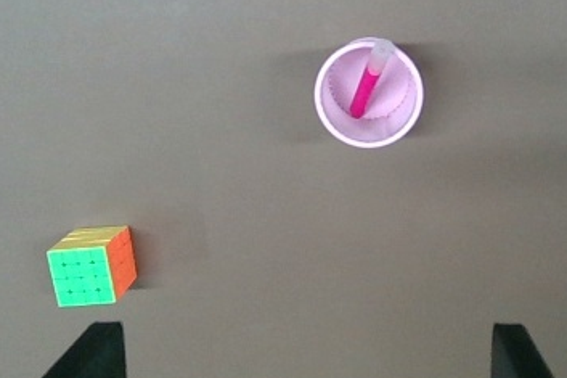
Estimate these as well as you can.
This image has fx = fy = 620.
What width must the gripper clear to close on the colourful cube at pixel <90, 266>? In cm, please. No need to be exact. Somewhere near 8 cm.
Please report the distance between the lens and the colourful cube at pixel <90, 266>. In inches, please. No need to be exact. Depth: 24 in.
